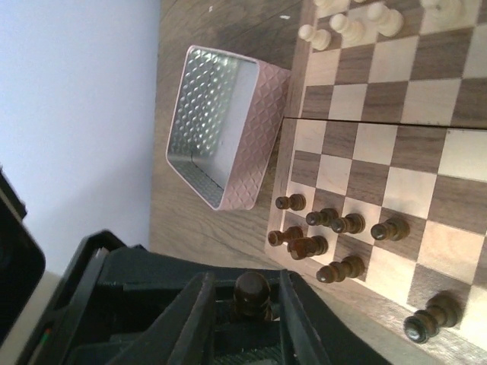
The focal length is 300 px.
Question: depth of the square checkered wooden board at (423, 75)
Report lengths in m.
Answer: 0.192m.

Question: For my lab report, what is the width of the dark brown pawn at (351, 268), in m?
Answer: 0.013m.

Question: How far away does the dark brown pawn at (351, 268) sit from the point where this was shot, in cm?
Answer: 21.9cm.

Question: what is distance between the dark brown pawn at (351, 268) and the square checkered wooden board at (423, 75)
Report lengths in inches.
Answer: 5.6in.

